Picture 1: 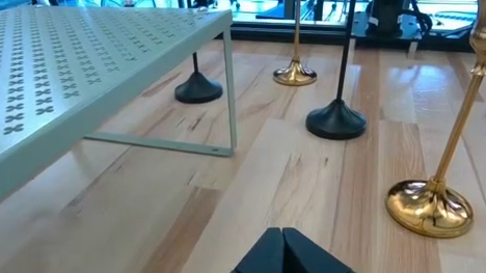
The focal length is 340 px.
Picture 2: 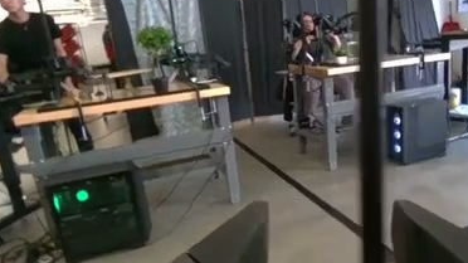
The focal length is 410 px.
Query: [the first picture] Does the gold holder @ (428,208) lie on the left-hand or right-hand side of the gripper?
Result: right
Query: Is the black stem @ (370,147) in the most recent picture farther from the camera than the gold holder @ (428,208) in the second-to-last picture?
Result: no
